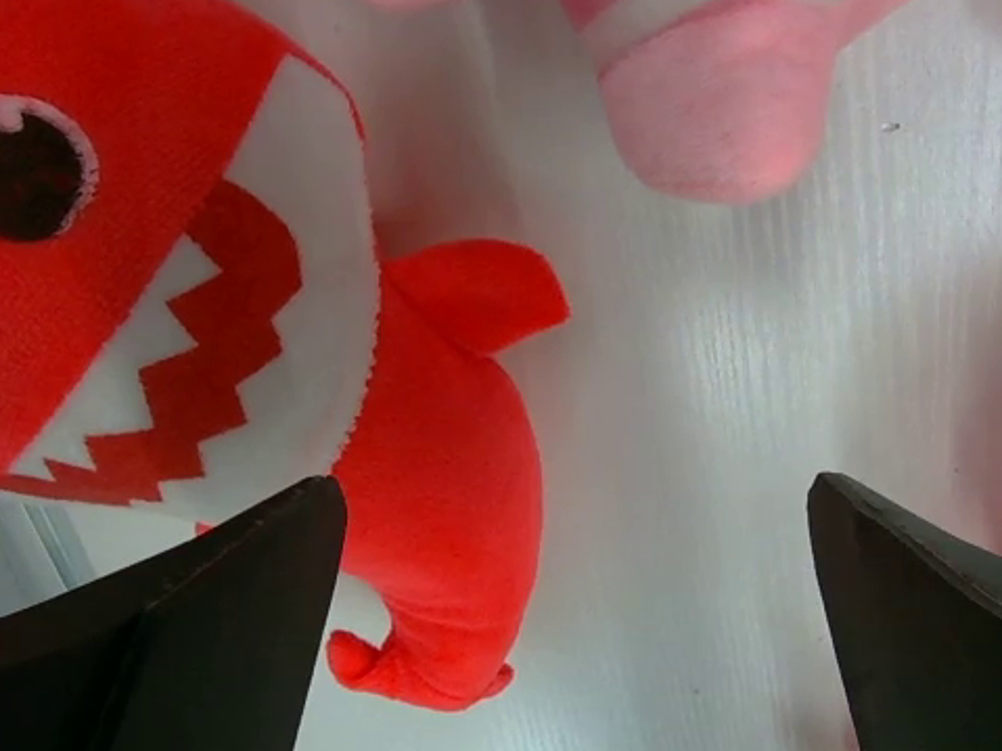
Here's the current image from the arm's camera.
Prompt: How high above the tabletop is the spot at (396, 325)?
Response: 1.9 in

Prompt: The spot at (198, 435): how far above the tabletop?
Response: 3.4 in

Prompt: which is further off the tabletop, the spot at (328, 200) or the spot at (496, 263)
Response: the spot at (328, 200)

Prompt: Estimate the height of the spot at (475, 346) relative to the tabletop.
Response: 1.1 in

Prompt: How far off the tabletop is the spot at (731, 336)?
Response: 0.0 in

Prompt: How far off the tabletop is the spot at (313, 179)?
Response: 2.3 in

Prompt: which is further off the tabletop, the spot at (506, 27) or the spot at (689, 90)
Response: the spot at (689, 90)

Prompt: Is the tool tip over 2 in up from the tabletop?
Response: yes

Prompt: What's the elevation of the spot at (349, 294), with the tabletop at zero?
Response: 2.3 in

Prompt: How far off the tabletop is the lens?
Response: 8.6 in

